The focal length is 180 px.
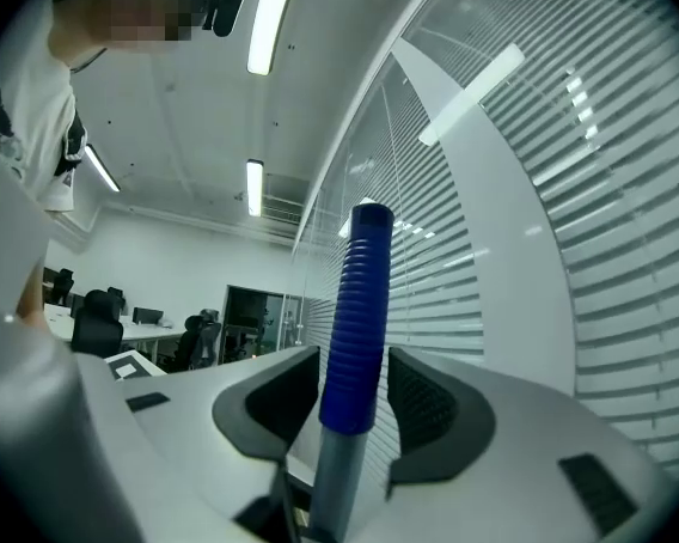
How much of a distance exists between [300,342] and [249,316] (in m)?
3.137

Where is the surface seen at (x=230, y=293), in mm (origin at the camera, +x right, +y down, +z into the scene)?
(-2381, 496, 3638)

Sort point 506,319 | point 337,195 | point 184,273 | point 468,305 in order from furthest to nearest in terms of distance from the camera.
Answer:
1. point 184,273
2. point 337,195
3. point 468,305
4. point 506,319

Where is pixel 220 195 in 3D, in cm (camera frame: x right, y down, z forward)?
(-256.5, -158.9, 332.6)

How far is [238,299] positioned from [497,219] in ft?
14.246

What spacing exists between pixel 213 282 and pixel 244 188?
2.040 metres

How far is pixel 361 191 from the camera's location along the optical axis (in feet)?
2.076

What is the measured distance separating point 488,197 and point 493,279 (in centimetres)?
10.0

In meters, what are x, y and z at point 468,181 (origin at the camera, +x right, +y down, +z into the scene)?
(0.178, -0.125, 0.200)

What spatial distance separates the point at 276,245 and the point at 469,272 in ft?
13.896

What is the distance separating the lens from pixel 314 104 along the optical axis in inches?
73.35

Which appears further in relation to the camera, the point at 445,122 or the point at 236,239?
the point at 236,239

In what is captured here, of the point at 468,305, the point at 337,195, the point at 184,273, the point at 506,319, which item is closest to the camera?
the point at 506,319

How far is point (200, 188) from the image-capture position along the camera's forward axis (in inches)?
121.27

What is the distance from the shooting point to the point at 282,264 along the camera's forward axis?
13.302 feet

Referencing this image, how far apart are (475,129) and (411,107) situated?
306mm

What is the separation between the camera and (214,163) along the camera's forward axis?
2582 millimetres

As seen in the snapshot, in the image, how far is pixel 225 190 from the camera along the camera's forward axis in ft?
10.519

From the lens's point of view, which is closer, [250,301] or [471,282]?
[471,282]

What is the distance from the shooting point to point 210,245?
3.472m

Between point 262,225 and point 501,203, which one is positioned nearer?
point 501,203

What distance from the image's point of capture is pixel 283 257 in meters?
4.093

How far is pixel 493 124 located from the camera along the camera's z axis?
0.154 m
